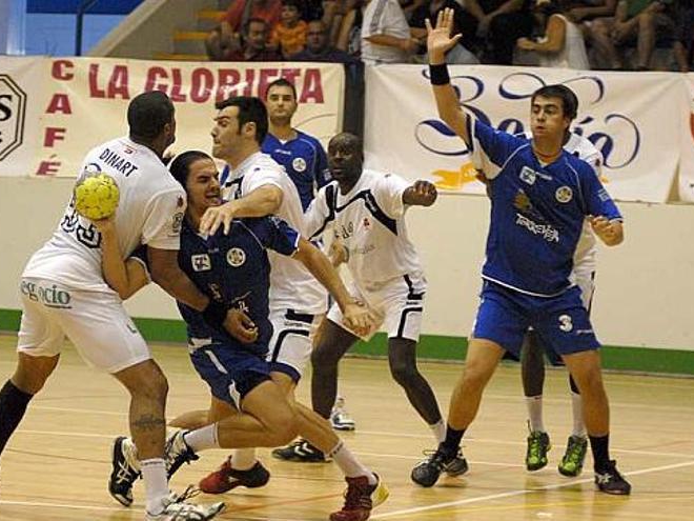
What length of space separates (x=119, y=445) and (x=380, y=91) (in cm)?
976

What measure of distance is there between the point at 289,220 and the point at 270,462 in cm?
199

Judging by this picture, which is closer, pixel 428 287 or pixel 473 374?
pixel 473 374

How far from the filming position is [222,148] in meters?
9.06

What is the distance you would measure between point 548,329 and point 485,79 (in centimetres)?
805

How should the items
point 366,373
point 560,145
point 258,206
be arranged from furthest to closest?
1. point 366,373
2. point 560,145
3. point 258,206

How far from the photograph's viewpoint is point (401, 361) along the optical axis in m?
10.7

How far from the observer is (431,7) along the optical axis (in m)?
18.8

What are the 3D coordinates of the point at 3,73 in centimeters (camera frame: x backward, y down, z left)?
(-1899, -202, 371)

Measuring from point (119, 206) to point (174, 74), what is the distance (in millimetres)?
10797

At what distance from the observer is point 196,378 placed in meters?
15.5

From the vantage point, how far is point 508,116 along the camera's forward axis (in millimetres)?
17486

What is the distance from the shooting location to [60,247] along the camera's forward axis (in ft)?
26.8

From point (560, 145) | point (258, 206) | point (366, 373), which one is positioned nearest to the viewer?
point (258, 206)

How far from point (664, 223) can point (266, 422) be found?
934 centimetres

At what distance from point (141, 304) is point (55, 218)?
1296mm

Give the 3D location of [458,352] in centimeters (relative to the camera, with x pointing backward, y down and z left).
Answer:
(-1756, 91, -111)

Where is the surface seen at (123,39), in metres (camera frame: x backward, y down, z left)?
(-21.11, -2.65, 2.68)

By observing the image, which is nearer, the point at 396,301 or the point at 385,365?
the point at 396,301

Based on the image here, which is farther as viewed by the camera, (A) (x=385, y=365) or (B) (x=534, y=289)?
(A) (x=385, y=365)

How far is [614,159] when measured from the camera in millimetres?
17199

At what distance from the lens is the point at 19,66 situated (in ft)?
62.3

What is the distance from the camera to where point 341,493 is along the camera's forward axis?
9461mm
